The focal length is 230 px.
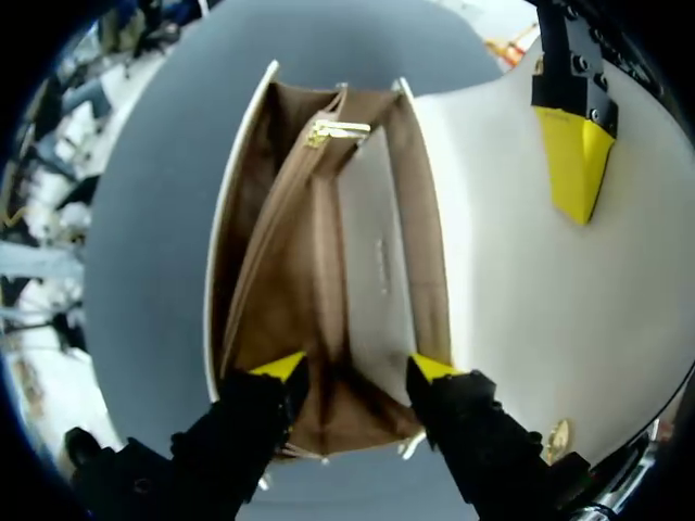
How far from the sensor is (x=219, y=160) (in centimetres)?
17.2

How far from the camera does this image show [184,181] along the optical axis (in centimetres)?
16.2

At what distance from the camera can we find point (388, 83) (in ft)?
0.73

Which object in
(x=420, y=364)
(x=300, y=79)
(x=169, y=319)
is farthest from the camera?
(x=300, y=79)

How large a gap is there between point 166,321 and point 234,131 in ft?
0.63

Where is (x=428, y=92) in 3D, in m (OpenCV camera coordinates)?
(0.096, -0.245, 0.239)

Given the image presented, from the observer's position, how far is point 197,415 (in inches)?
5.97

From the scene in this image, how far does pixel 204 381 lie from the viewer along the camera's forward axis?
0.520 feet

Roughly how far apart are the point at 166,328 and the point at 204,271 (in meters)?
0.07

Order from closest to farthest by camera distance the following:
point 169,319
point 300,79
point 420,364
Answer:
point 420,364 < point 169,319 < point 300,79

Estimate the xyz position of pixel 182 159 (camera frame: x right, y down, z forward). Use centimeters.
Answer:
(-17.5, -11.1, 16.1)

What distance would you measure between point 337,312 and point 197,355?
135mm

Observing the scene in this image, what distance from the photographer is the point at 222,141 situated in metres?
0.17

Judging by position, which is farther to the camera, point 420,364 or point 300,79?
point 300,79

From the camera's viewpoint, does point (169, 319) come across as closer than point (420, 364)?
No

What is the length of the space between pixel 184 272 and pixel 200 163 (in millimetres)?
105

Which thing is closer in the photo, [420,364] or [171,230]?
[420,364]

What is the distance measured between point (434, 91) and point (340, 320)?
0.33 meters

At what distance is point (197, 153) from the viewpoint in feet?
0.54

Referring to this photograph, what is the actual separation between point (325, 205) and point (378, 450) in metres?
0.26

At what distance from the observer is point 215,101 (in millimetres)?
169

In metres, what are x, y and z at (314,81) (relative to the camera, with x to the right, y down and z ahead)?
(-0.051, -0.219, 0.199)

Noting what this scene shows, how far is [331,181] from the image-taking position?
0.592 ft
